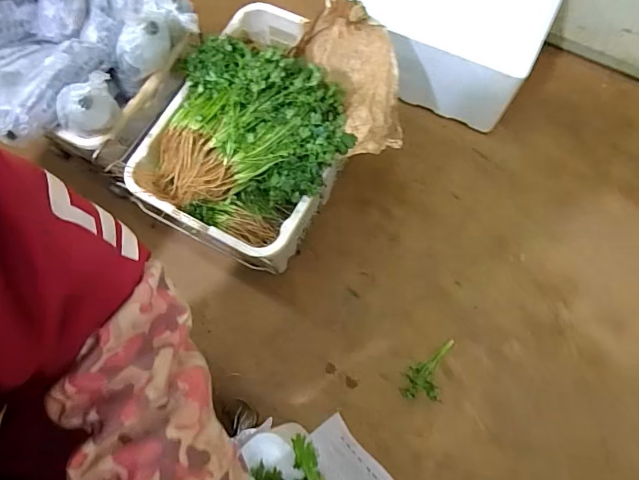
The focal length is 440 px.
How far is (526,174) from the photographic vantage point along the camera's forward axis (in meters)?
1.567

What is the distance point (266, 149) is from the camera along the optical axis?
1.086 metres

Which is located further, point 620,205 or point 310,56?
point 620,205

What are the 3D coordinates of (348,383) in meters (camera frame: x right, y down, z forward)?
(0.085, 0.429, 1.328)

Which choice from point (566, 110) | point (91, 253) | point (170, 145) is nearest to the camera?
point (91, 253)

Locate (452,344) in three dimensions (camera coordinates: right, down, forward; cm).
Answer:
(39.3, 31.1, 133.7)

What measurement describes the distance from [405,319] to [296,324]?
333 millimetres

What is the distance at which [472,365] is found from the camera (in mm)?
1326

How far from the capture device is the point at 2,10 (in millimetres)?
1183

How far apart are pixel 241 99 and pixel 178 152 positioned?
8.37 inches

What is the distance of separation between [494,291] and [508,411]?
1.137 ft

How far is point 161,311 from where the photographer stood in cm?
33.4

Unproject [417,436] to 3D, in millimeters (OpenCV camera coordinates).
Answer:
(280, 562, 1283)

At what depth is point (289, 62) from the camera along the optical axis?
1130 mm

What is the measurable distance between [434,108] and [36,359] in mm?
1522

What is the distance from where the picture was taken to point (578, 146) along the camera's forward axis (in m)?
1.610

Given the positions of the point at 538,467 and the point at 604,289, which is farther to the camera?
the point at 604,289

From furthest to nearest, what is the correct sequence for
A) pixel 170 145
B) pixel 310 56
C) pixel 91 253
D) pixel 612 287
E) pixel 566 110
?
pixel 566 110
pixel 612 287
pixel 310 56
pixel 170 145
pixel 91 253

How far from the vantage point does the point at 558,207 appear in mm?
1529

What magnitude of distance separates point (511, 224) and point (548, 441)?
0.652 metres

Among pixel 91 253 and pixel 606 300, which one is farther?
pixel 606 300

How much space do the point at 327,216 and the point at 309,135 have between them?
0.420 metres

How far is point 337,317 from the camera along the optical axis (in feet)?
4.487
